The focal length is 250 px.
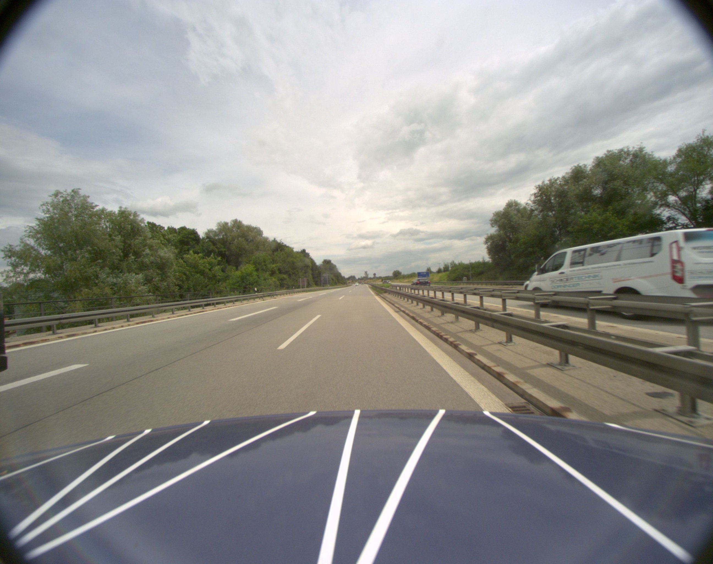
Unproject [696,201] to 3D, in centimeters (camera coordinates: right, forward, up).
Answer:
(2556, 1892, 631)

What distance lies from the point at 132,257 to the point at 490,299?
1329 inches

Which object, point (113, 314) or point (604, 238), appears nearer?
point (113, 314)

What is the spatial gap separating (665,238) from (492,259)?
84.6 ft

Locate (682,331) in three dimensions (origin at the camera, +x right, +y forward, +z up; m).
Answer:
(4.35, 3.36, -0.62)

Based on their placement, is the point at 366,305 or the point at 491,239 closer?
the point at 366,305

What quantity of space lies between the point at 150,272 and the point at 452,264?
68858 mm

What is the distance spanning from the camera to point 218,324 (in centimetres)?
1079

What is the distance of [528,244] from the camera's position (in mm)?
30349

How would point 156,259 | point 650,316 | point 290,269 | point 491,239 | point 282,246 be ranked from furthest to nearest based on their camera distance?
point 282,246
point 290,269
point 491,239
point 156,259
point 650,316

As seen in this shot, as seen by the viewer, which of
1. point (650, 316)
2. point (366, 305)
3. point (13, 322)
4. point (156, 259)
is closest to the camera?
point (13, 322)

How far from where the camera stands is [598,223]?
2257 cm

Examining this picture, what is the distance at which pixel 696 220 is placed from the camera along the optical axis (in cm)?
1921

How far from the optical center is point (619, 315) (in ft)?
12.6

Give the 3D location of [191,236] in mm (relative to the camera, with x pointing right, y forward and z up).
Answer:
(-32971, 49583, 9539)

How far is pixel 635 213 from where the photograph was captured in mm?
23574

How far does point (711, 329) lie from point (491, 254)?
44.3m

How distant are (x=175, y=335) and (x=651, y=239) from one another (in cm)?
3563

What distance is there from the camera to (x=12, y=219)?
2044mm

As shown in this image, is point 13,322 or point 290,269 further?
point 290,269

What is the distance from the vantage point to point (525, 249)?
99.6ft

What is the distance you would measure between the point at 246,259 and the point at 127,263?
25.2m

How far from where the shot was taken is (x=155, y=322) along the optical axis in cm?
1160
